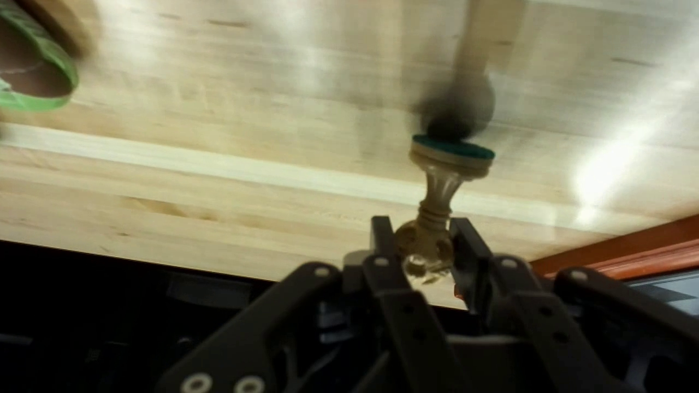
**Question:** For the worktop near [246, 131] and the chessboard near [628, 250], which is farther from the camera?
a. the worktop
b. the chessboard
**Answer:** b

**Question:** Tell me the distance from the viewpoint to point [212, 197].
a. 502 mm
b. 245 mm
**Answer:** b

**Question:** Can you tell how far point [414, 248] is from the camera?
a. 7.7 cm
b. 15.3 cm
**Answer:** b

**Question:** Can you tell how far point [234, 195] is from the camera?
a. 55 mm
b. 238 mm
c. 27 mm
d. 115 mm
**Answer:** b

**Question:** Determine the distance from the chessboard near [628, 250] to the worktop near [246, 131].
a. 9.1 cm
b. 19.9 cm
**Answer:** b

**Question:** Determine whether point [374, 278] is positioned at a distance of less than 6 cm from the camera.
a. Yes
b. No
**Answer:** b

